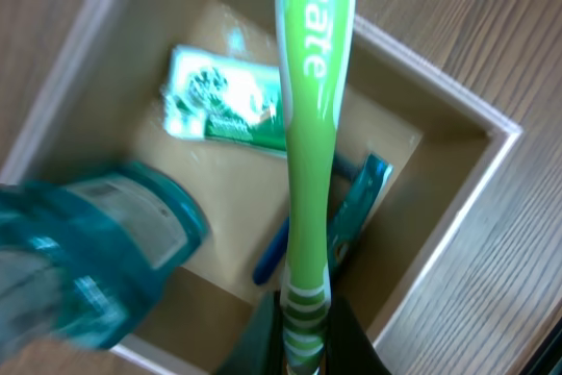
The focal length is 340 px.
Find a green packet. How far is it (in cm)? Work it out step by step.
Pixel: (222, 93)
Edges: (222, 139), (234, 60)
Apparent span = sqrt((234 - 222)**2 + (139 - 60)**2) = 80 px
True span ~ 5.0 cm
Distance from the camera = focal length * true span / apparent span = 340 * 5.0 / 80 = 21.2 cm
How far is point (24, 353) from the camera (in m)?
0.267
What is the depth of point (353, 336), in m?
0.067
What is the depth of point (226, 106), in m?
0.212
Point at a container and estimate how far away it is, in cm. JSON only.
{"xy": [110, 68], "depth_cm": 17.4}
